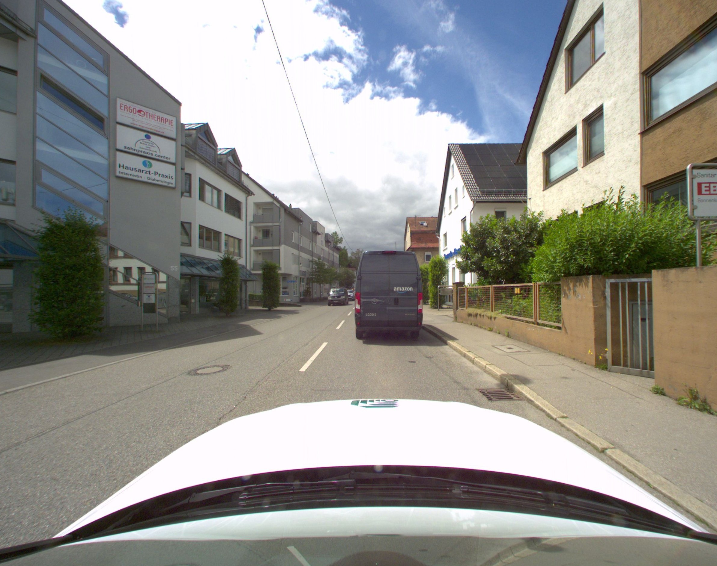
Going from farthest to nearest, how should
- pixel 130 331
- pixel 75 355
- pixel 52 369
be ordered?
pixel 130 331 > pixel 75 355 > pixel 52 369

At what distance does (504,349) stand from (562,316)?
1.40m

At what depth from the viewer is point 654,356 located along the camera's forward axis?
3.77 metres

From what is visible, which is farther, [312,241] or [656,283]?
[312,241]

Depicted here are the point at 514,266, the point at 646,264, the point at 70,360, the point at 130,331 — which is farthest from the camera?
the point at 130,331

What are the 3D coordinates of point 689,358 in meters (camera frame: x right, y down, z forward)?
(4.04, 0.92, 3.36)

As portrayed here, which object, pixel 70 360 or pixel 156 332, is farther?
pixel 156 332

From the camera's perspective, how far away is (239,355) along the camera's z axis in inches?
282

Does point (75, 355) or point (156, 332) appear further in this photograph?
point (156, 332)

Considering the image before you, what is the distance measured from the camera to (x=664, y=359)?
3.66m

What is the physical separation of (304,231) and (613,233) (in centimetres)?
4069

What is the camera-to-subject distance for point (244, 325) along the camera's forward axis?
1373 centimetres

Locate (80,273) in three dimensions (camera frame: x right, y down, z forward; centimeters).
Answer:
(-830, -28, 907)

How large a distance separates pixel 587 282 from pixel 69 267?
13.3 metres

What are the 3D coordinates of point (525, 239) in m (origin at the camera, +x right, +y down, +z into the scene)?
(5.59, -1.43, 9.53)

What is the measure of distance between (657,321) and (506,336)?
4.34 meters

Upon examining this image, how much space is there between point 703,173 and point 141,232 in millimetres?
16374

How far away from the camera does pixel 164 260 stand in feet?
43.2

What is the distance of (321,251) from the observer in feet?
174

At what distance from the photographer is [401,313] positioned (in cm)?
829

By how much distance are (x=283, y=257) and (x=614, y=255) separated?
33.4 metres

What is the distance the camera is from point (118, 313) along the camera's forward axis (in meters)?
12.1

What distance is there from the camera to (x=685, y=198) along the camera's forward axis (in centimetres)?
352
